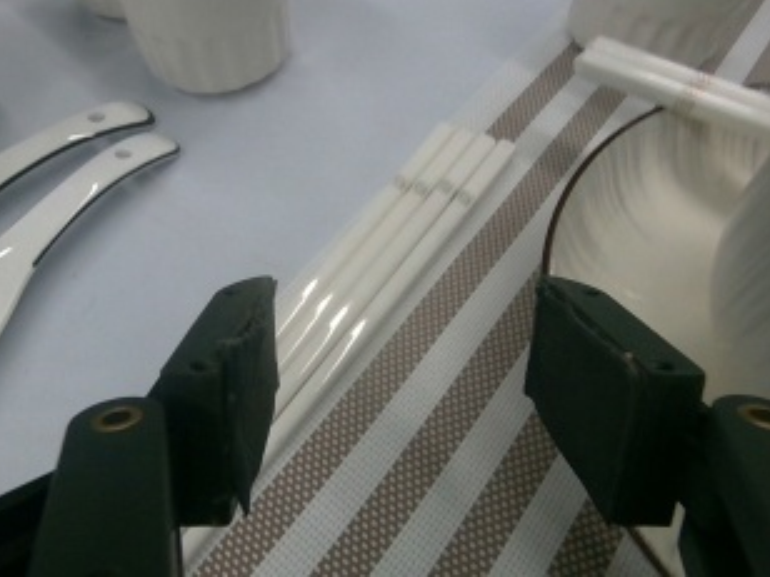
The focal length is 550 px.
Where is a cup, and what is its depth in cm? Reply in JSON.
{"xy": [208, 21], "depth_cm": 18.9}
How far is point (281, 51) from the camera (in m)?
0.221
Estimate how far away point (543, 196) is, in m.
0.193
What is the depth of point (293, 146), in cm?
20.7
